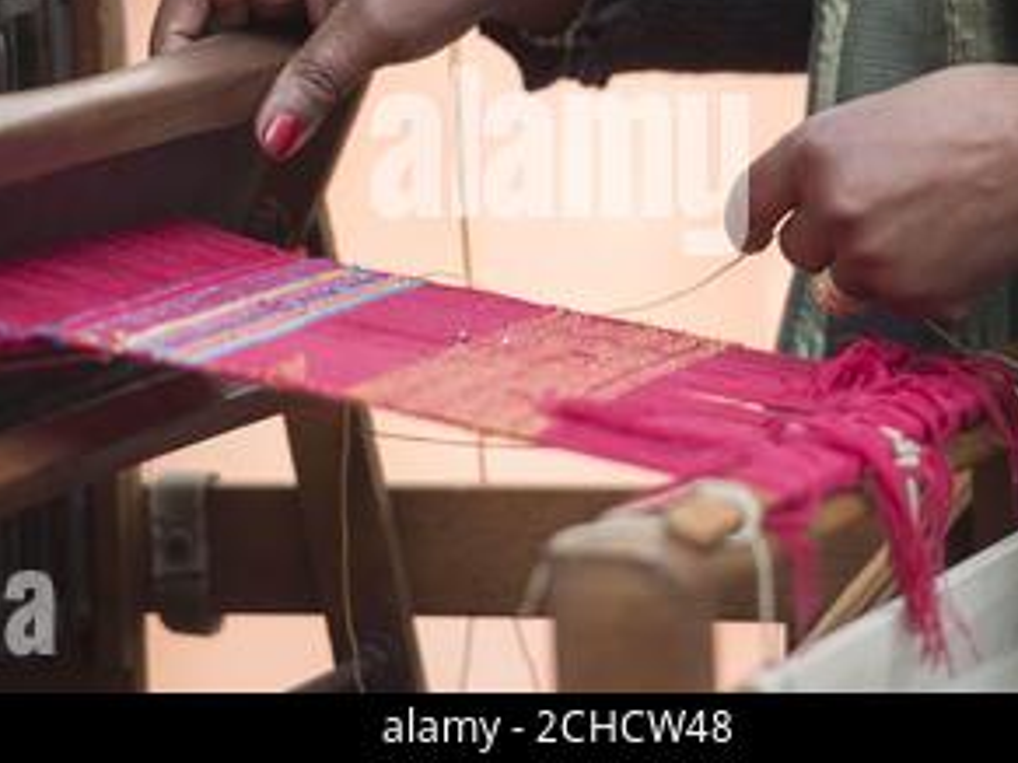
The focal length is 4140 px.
How far back from the lens is the wooden beam near (61, 453)? Round it.
Around 1.6 metres

What's the distance from my viewpoint to the wooden slat near (432, 537)? Round it.
Around 1.9 metres

What's the z-distance of the surface at (159, 561) from the camera? Round it.
Around 1.9 metres

